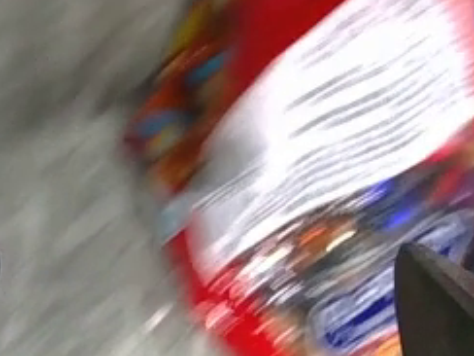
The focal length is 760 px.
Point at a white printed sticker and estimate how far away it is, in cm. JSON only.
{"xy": [375, 88], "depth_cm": 21.3}
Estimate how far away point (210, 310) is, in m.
0.247
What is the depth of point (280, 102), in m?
0.202
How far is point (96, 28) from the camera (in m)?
0.214
